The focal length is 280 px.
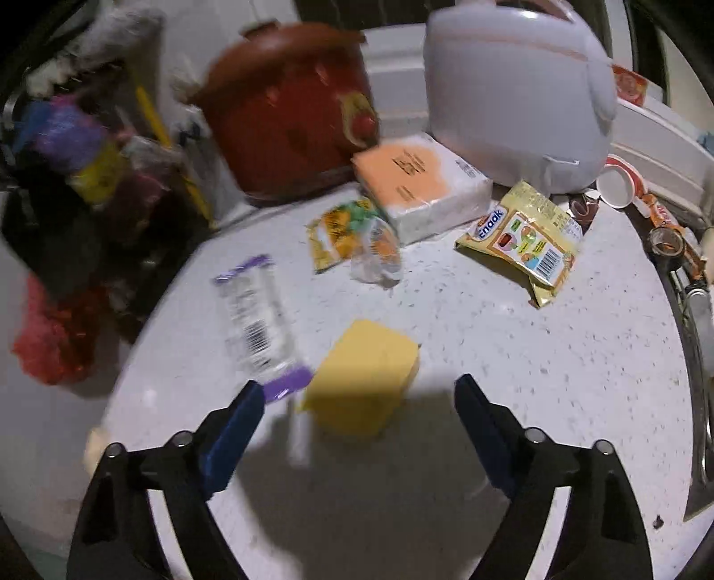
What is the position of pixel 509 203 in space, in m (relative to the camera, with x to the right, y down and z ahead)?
(0.110, -0.077, 0.168)

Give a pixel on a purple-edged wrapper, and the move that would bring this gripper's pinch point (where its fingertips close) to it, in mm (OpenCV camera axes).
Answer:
(257, 317), offset (-72, -31, 52)

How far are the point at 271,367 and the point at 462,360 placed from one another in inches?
4.47

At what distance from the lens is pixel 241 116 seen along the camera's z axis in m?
0.202

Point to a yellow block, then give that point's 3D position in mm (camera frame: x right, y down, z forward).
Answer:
[363,383], at (2, 37, 134)

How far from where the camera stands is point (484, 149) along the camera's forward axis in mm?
188

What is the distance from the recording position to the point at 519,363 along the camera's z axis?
138 mm

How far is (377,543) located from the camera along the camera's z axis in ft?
0.321

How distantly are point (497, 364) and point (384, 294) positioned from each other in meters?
0.089

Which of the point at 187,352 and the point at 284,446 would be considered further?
the point at 187,352

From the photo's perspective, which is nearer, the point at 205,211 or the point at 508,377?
the point at 508,377

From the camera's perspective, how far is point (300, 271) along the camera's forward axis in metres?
0.224

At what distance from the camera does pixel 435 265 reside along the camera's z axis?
0.196 meters

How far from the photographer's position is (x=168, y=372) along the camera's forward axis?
190mm

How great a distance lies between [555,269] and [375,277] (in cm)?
13.0

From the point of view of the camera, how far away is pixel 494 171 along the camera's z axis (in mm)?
199

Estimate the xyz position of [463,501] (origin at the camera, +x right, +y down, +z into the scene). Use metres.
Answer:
(0.051, 0.094, 0.102)

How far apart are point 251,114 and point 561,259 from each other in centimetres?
29.2

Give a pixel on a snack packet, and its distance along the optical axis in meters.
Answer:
[522,241], 0.158 meters

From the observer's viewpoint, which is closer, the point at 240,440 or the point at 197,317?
the point at 240,440
